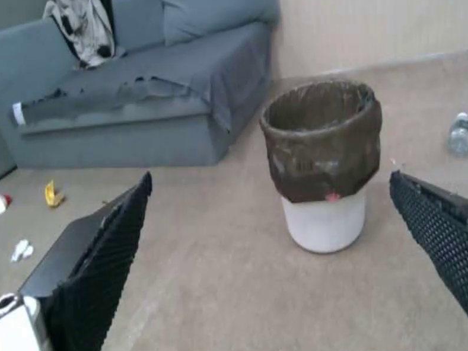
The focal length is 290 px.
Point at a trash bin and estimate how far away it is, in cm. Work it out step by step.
Position in the image: (327, 145)
Opposite edges: (271, 177), (380, 155)
Size in the image = √((380 - 271)² + (177 - 155)²) = 111 px
Physical size ≈ 23.0 cm
Depth = focal length · physical size / size in the image = 290 · 23.0 / 111 = 60.1 cm
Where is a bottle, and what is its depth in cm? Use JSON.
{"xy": [461, 146], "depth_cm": 84.3}
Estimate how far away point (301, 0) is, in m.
1.577
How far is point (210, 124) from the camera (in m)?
1.124
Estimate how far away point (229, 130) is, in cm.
107.0
